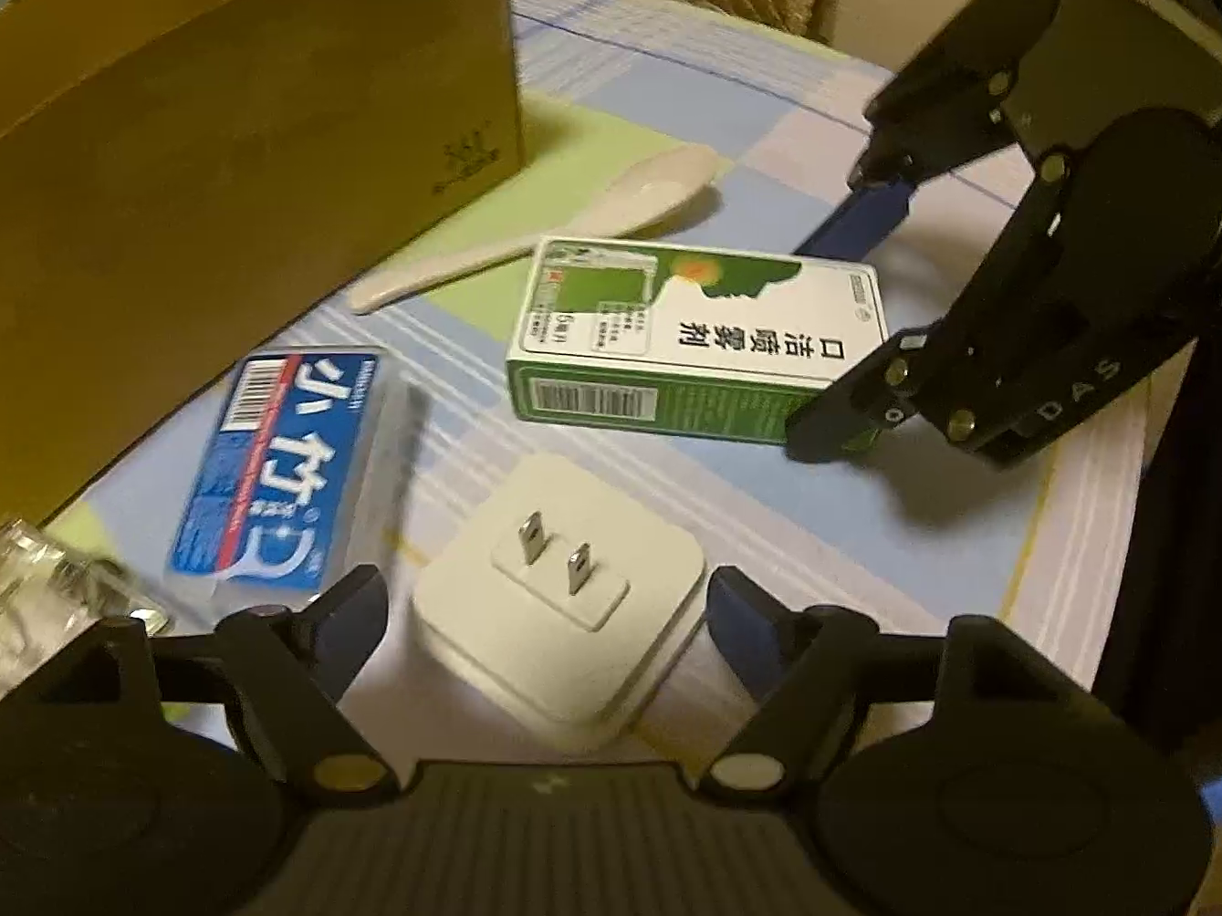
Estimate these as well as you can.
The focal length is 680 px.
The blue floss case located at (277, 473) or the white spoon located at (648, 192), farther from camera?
The white spoon.
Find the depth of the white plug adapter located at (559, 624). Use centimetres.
18.2 cm.
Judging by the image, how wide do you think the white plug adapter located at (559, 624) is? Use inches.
2.9 in.
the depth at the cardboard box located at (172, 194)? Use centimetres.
18.2 cm.
